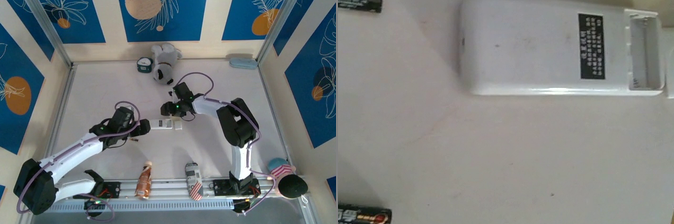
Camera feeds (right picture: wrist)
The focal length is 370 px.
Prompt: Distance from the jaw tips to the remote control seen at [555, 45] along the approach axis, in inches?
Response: Something like 4.7 in.

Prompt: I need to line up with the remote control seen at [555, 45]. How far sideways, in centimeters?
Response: Looks like 3.8 cm right.

